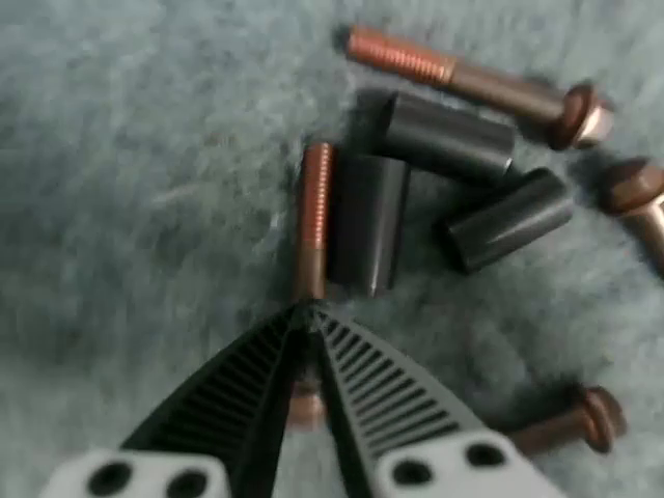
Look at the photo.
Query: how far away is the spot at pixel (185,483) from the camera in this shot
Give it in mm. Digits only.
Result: 71
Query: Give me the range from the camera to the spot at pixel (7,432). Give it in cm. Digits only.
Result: 13.5
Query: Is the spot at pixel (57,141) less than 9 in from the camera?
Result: Yep.
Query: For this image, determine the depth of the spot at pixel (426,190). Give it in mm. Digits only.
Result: 144
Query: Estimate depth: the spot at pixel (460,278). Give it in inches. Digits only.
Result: 5.8
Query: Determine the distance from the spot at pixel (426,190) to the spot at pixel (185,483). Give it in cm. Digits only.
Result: 10.4
